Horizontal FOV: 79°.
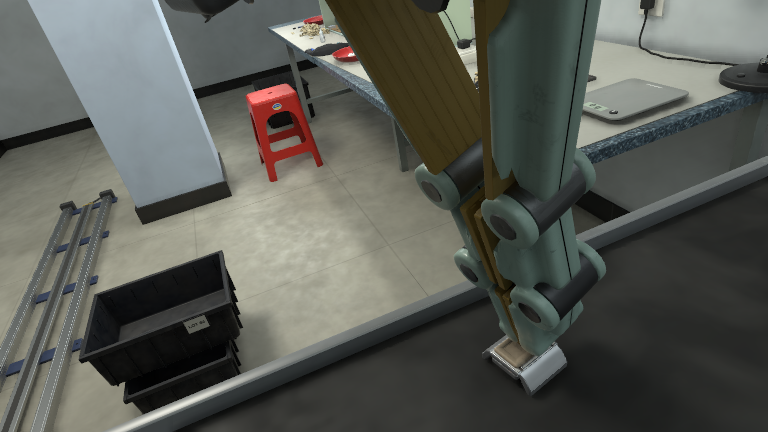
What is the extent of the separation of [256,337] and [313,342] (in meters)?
0.223

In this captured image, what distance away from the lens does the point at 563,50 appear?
0.099 m

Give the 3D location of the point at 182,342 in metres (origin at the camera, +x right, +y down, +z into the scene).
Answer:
(-0.598, 0.376, 1.383)

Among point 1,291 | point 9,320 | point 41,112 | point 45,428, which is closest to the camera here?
point 45,428

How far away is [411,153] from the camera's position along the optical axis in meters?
2.731

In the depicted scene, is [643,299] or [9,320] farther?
[9,320]

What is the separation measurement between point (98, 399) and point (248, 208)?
117.6cm

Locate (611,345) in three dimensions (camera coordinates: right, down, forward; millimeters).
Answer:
(113, 64, 231)

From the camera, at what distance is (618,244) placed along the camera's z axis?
11.57 inches

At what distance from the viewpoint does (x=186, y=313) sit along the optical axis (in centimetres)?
158.9

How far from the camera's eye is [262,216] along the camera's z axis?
2.395 metres

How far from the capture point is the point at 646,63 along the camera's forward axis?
130.4 cm

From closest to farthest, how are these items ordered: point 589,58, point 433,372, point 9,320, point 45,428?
point 589,58 < point 433,372 < point 45,428 < point 9,320

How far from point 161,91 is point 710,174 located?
231.3 centimetres

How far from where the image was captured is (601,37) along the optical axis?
159.2 cm

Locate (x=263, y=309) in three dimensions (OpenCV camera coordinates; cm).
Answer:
(-46.0, 35.7, 177.9)

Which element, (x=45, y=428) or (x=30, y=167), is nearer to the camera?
(x=45, y=428)

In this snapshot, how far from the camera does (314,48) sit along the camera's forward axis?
7.424 ft

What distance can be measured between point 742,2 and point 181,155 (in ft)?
7.768

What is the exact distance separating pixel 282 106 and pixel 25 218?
1797mm

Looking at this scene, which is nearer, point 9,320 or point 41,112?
point 9,320

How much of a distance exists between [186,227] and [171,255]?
0.247 metres

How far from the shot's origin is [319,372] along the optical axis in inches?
9.77
